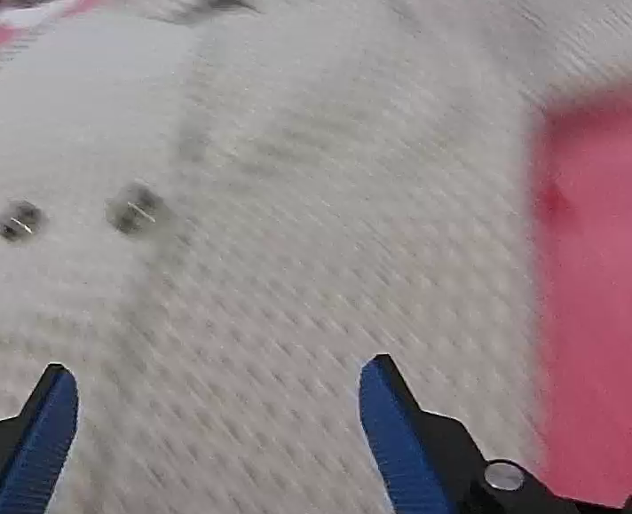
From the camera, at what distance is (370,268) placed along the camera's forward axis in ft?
0.797

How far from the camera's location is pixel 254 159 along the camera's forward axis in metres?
0.281

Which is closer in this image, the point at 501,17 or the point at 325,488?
the point at 325,488

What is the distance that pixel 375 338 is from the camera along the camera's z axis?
220mm

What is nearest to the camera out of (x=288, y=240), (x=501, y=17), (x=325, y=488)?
(x=325, y=488)

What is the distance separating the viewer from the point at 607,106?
0.330 metres

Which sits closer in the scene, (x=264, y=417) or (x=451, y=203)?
(x=264, y=417)

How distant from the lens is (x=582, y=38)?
1.168ft

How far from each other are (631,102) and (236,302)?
1.007 feet

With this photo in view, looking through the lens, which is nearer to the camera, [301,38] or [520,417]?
[520,417]

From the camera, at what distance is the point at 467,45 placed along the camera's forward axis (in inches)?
13.34

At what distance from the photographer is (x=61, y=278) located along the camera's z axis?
9.81 inches

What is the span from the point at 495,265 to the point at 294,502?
0.131 m

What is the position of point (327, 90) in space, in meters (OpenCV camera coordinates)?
(0.008, -0.098, 0.316)

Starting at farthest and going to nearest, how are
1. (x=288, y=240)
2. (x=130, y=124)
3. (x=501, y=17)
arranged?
1. (x=501, y=17)
2. (x=130, y=124)
3. (x=288, y=240)

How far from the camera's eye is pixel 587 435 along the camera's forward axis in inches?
7.80

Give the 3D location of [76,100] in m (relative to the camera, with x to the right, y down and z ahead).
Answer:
(-0.162, -0.108, 0.340)

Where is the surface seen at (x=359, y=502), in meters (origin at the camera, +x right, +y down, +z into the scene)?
(0.018, 0.084, 0.176)

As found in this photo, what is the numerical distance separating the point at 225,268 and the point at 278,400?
6.8 cm

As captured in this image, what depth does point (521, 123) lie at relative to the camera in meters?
0.294

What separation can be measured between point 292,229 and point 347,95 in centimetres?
10.3

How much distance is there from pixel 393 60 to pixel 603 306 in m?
0.194

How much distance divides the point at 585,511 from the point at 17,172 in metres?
0.336
